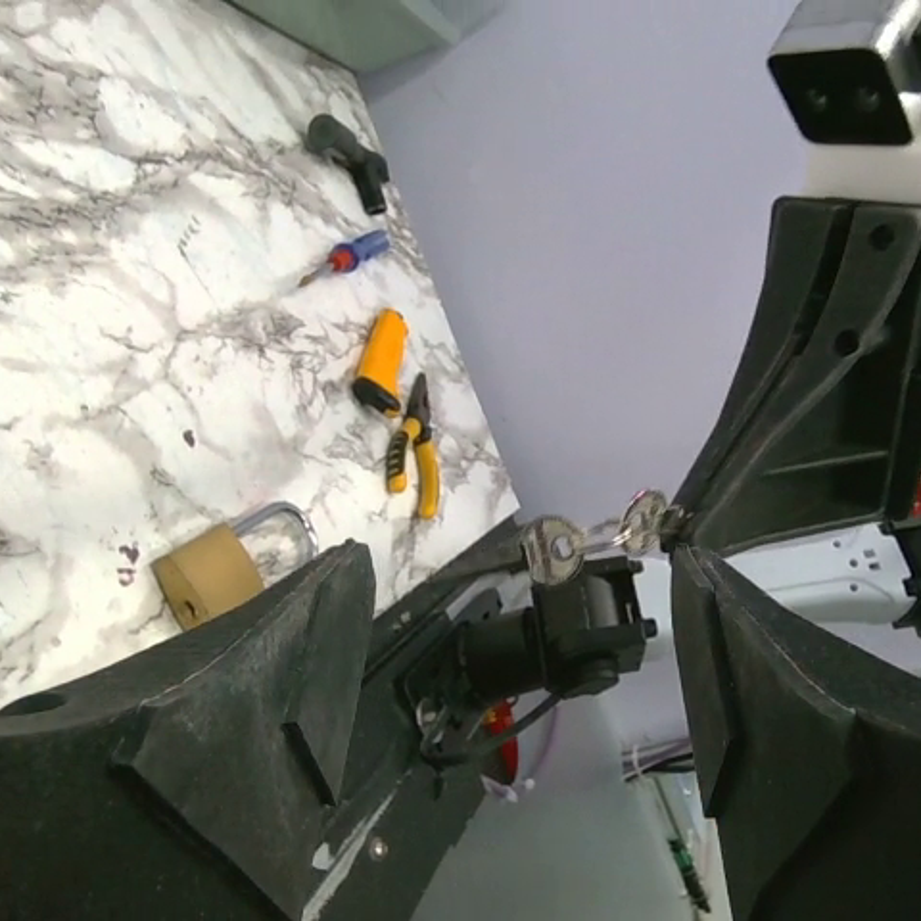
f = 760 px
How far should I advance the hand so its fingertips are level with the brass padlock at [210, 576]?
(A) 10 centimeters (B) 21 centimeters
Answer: (A)
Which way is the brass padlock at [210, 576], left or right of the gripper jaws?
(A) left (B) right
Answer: (A)
